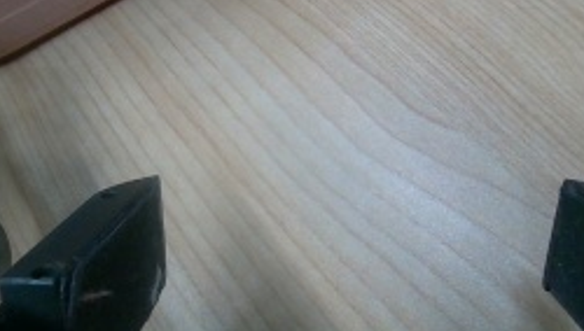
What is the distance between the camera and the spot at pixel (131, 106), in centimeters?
15.8 cm.
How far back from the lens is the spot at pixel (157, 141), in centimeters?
14.8 cm.
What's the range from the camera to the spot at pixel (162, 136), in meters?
0.149 m.
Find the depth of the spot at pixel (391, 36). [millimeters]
153 mm.
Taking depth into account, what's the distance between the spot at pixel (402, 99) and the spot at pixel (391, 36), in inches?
1.0 in.
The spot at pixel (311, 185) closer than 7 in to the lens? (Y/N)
Y.
